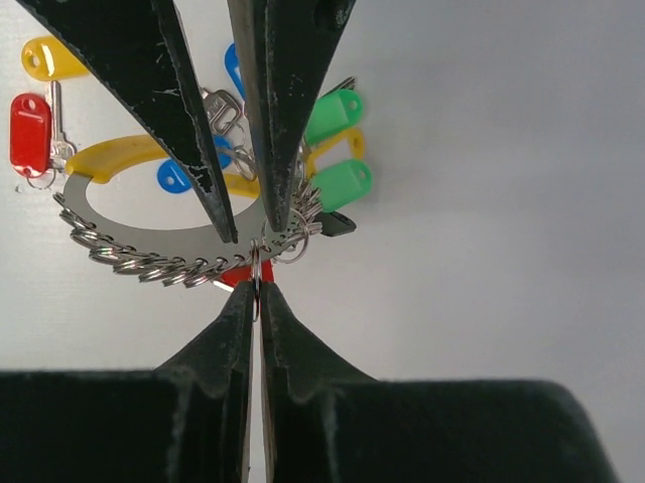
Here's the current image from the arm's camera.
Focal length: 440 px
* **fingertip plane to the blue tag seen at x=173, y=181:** 11.5 cm
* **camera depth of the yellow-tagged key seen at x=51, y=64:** 23.5 cm
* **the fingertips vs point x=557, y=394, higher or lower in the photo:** higher
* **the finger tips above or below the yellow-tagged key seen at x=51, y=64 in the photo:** below
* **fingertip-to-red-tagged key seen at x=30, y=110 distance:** 18.6 cm
